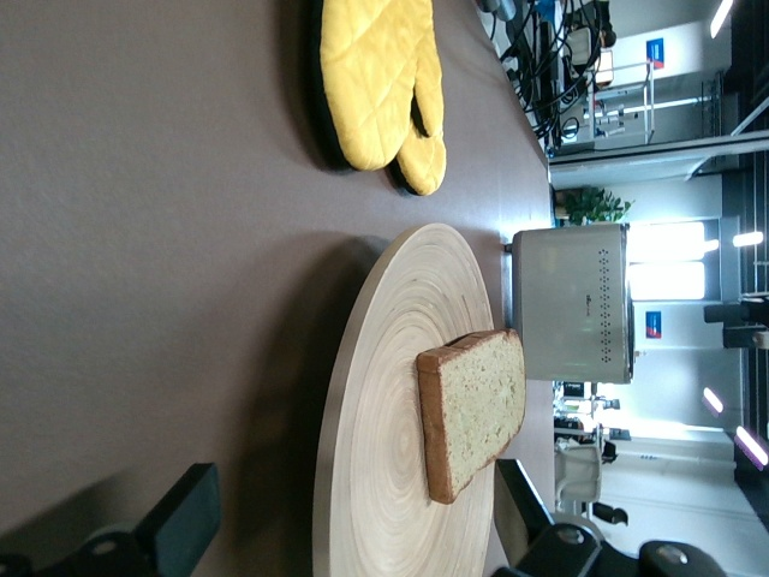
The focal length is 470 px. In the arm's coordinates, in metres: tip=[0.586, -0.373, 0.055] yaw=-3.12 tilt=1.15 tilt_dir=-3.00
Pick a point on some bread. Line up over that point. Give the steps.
Bread: pixel (472, 408)
Spot straight below the gripper: (230, 450)
Offset right in the image: about 0.221 m
Offset up in the image: about -0.025 m, ignoring height (the point only appears above the landing spot because of the viewpoint)
Image right, in the arm's axes = (cos(yaw), sin(yaw)) = (cos(-3.12), sin(-3.12)) = (-1.000, -0.022)
Image up, in the arm's axes = (-sin(yaw), cos(yaw)) = (0.022, -1.000)
Move = offset right * image right + offset up * image up = 0.221 * (-1.000, -0.022) + (-0.025) * (0.022, -1.000) = (-0.222, 0.020) m
Target = tip + move = (0.586, -0.373) + (-0.222, 0.020) = (0.364, -0.353) m
Distance to move = sqrt((-0.222)^2 + 0.020^2) = 0.223 m
Lined up already (within 0.02 m)? 0.223 >= 0.02, so no
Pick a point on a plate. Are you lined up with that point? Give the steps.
Plate: pixel (385, 397)
Spot straight below the gripper: (230, 450)
Offset right in the image: about 0.115 m
Offset up in the image: about 0.002 m
Image right, in the arm's axes = (cos(yaw), sin(yaw)) = (cos(-3.12), sin(-3.12)) = (-1.000, -0.022)
Image up, in the arm's axes = (-sin(yaw), cos(yaw)) = (0.022, -1.000)
Move = offset right * image right + offset up * image up = 0.115 * (-1.000, -0.022) + 0.002 * (0.022, -1.000) = (-0.115, -0.005) m
Target = tip + move = (0.586, -0.373) + (-0.115, -0.005) = (0.471, -0.378) m
Distance to move = sqrt((-0.115)^2 + (-0.005)^2) = 0.115 m
Lined up (within 0.02 m)? 0.115 >= 0.02, so no
